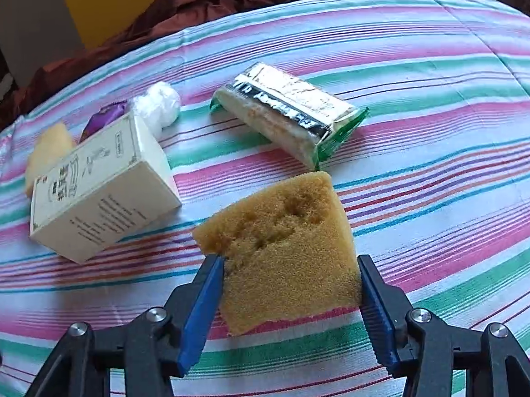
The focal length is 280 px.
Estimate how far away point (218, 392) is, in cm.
11.0
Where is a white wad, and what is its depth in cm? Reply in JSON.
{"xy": [159, 106], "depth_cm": 18.2}
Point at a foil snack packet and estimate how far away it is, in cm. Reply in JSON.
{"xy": [293, 110], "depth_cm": 17.2}
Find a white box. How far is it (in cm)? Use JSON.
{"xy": [102, 187], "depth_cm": 12.5}
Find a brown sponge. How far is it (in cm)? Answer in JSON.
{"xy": [289, 242], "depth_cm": 11.0}
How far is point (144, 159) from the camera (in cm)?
13.2
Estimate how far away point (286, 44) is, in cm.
24.3
